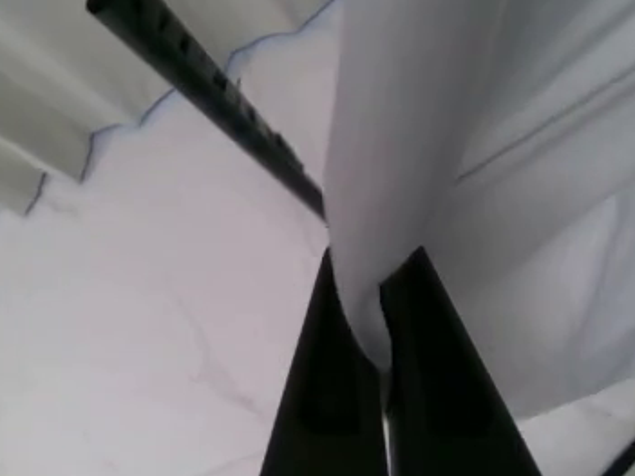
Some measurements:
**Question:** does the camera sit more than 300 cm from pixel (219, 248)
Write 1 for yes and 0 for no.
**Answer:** 0

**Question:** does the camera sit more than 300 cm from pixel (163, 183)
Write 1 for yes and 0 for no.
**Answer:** 0

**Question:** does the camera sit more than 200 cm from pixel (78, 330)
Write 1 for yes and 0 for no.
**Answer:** 0

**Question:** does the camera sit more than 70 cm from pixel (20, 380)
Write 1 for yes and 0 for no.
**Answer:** 1

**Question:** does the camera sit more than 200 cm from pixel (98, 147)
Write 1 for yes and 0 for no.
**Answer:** 0

